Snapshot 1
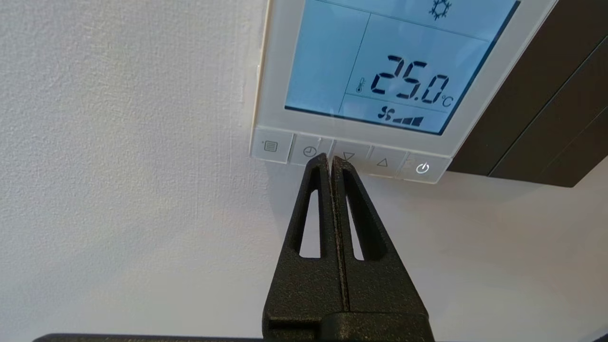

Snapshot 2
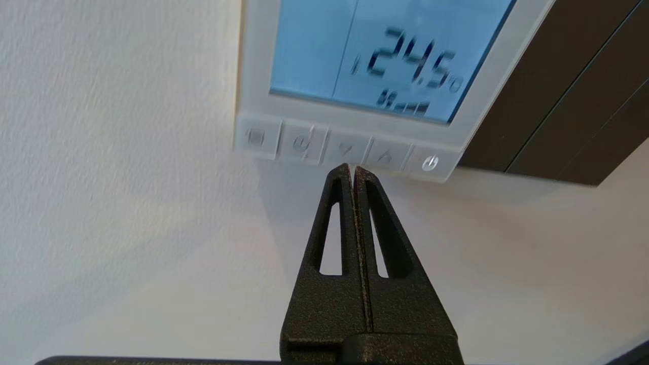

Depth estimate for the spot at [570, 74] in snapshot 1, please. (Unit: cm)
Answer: 11.2
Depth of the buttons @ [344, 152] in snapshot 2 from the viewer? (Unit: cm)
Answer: 11.8
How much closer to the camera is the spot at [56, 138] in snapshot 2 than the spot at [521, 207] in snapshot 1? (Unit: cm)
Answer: 5.4
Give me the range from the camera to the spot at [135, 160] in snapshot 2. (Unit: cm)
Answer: 13.2
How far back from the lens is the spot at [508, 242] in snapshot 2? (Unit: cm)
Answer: 18.7
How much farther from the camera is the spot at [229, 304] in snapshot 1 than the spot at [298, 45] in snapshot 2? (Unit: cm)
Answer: 13.1
